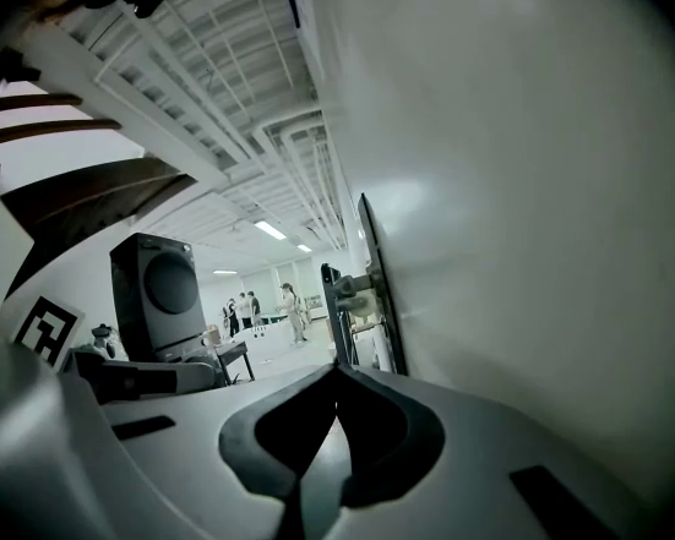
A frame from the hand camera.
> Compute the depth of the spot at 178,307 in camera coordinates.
114.2 centimetres
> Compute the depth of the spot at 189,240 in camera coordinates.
304.4 centimetres
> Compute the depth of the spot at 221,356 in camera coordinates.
158.8 centimetres
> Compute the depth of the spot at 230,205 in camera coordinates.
248.0 centimetres
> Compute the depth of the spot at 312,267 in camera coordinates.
514.5 centimetres
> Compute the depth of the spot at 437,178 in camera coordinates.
7.9 centimetres
